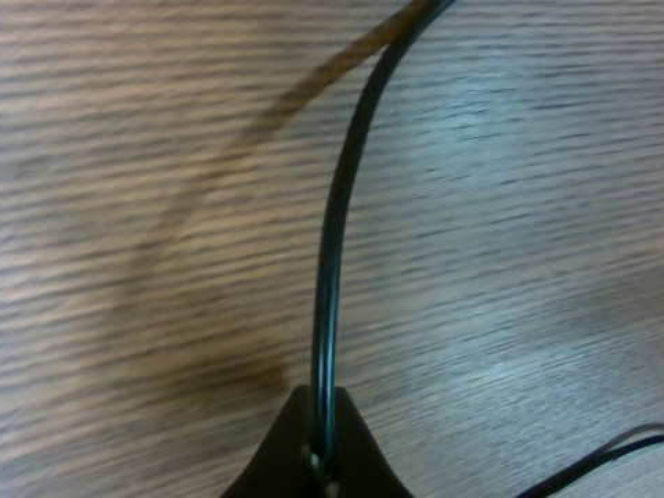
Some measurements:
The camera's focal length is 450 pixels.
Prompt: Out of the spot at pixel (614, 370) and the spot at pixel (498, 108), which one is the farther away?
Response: the spot at pixel (614, 370)

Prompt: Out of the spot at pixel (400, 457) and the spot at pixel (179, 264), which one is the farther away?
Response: the spot at pixel (400, 457)

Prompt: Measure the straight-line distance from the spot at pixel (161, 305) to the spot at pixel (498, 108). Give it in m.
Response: about 0.085 meters

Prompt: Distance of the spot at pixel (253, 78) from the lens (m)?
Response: about 0.081 meters

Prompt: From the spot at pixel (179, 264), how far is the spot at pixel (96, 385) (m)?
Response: about 0.029 meters

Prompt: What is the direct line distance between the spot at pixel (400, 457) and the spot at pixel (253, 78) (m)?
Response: about 0.105 meters

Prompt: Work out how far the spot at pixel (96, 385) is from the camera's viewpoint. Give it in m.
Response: about 0.087 meters

